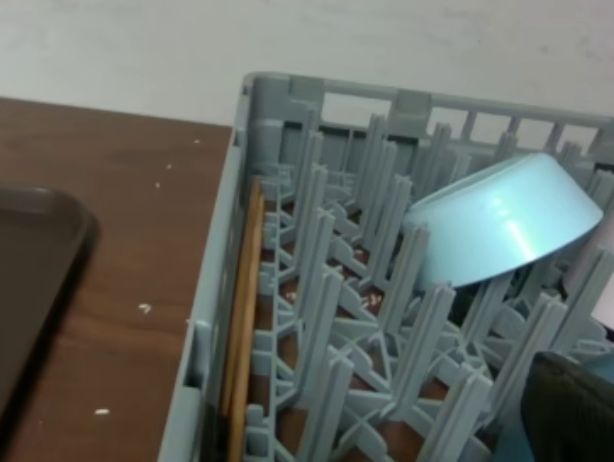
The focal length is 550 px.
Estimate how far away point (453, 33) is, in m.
0.55
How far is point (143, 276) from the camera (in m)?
0.38
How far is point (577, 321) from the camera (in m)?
0.32
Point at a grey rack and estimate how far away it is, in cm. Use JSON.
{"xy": [345, 175], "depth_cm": 50.4}
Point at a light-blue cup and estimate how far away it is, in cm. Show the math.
Pixel: (511, 213)
Endpoints: (428, 248), (577, 186)
Apparent size = √((577 - 428)² + (248 - 186)²) = 161 px
Real size ≈ 9.0 cm
Distance = focal length · real size / apparent size = 550 · 9.0 / 161 = 30.7 cm
